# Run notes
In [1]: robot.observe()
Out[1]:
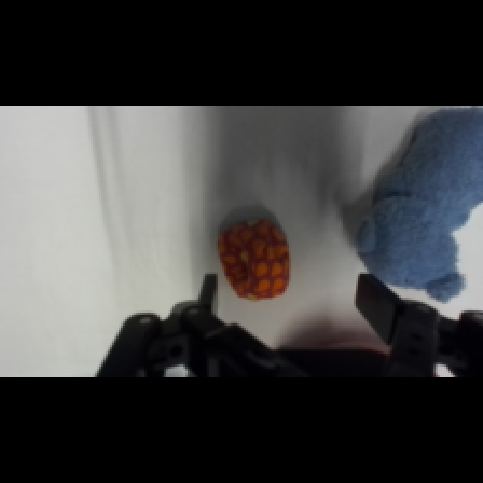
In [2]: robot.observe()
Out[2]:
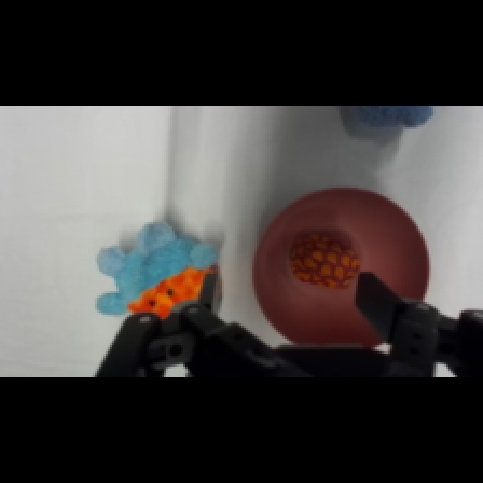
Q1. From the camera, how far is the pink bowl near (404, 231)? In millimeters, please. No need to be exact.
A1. 269 mm

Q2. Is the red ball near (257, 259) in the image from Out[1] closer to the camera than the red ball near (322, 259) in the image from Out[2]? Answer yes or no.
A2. yes

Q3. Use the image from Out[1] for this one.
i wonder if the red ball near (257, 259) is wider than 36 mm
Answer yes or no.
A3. yes

